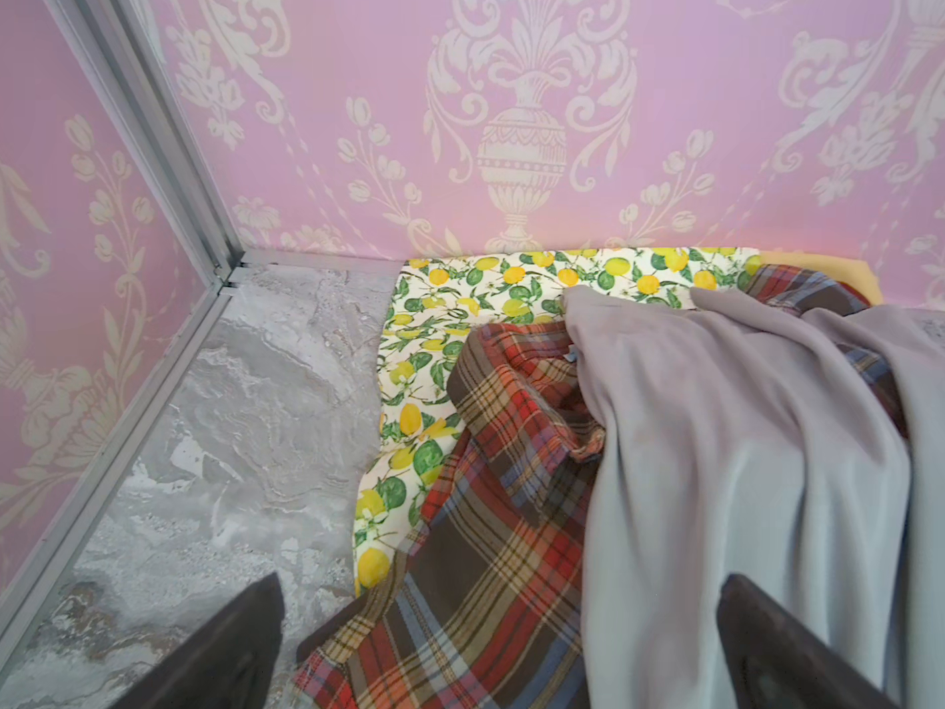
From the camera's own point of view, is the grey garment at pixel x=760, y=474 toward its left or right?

right

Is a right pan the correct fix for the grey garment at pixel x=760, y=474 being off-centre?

yes

